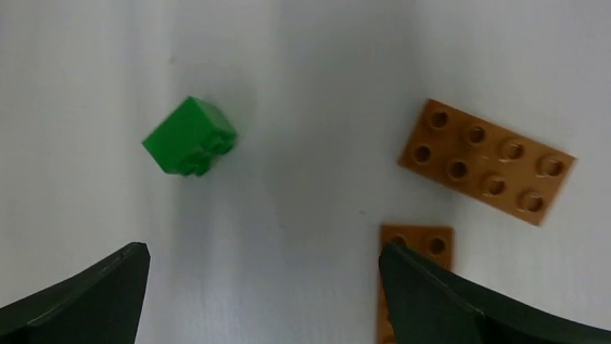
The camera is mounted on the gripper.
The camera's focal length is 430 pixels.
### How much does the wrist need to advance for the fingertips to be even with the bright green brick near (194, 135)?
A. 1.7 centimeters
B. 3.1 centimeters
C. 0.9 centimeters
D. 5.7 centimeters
D. 5.7 centimeters

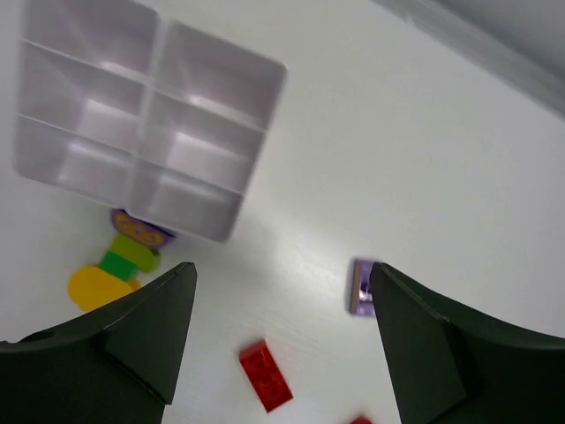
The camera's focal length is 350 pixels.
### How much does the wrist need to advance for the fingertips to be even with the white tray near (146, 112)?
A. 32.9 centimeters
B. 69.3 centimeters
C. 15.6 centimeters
C. 15.6 centimeters

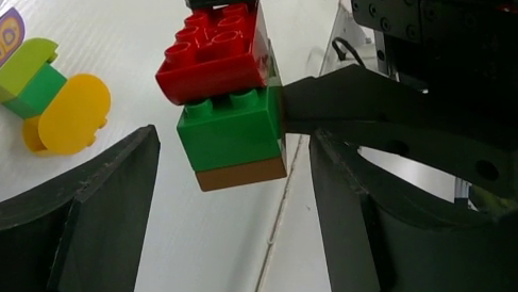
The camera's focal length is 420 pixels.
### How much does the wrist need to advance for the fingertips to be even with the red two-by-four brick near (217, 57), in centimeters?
1.1 centimeters

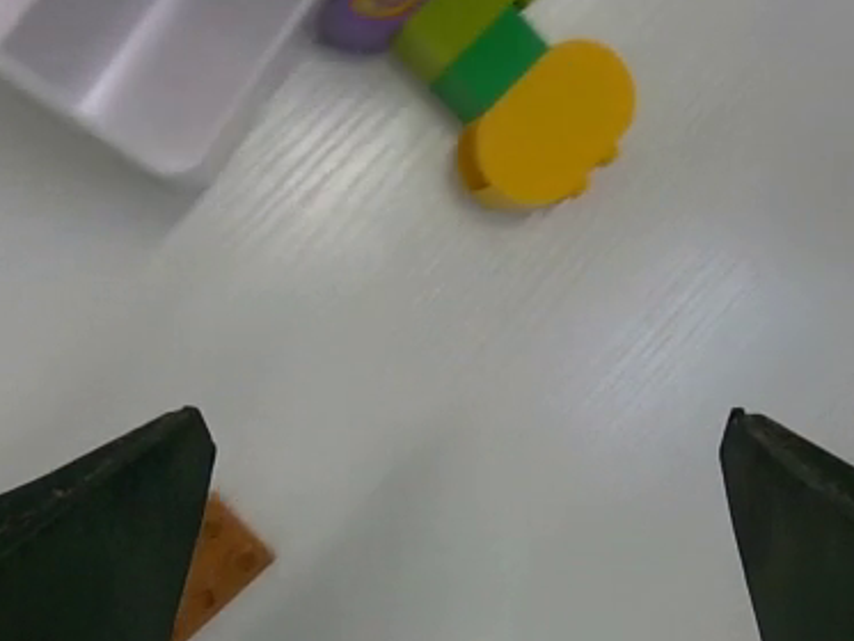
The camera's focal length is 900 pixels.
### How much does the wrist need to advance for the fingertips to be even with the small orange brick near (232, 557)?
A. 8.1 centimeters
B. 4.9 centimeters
B. 4.9 centimeters

